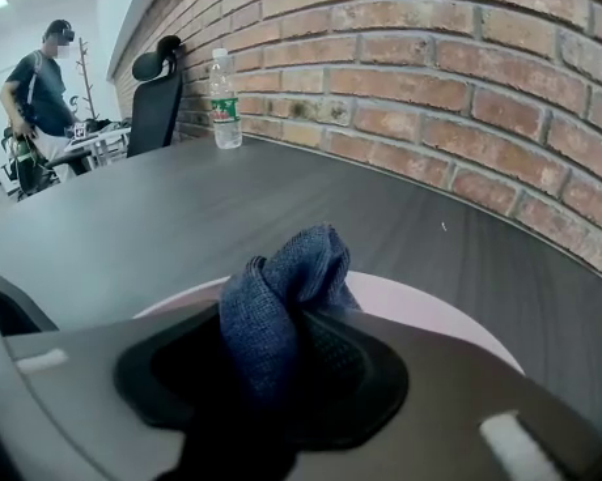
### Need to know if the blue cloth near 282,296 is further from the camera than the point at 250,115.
no

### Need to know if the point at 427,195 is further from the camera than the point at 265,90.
no

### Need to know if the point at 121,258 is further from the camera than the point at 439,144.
no

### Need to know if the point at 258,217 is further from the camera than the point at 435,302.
yes

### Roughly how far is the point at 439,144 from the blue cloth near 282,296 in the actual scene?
33.3 cm

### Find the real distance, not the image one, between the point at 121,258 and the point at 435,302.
27.1 cm

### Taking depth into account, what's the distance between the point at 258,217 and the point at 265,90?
37.3 cm

